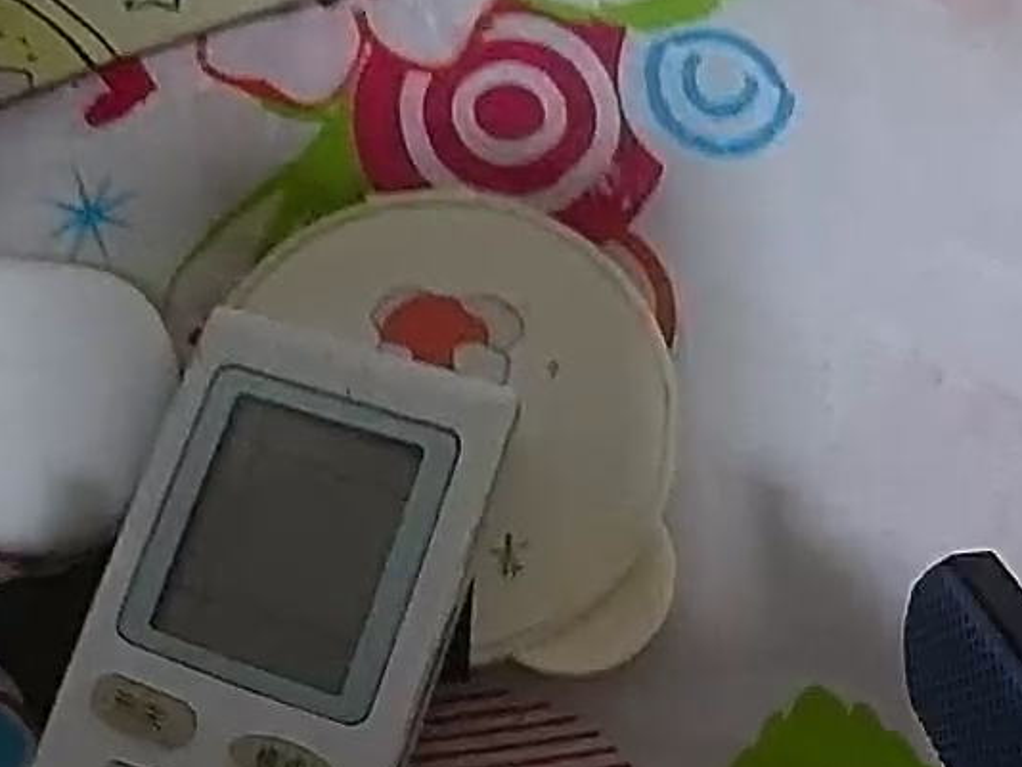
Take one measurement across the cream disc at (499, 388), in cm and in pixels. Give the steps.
True size ≈ 7.9 cm
Endpoints: (358, 205), (669, 609)
Size in pixels = sqrt((669 - 358)^2 + (609 - 205)^2) = 510 px
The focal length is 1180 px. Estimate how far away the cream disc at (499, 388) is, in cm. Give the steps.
Depth = focal length * true size / size in pixels = 1180 * 7.9 / 510 = 18.3 cm
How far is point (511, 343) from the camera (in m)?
0.177
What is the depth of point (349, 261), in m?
0.184
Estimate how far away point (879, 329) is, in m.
0.180
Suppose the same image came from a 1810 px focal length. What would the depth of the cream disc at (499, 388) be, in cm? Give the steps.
Depth = focal length * true size / size in pixels = 1810 * 7.9 / 510 = 28.0 cm
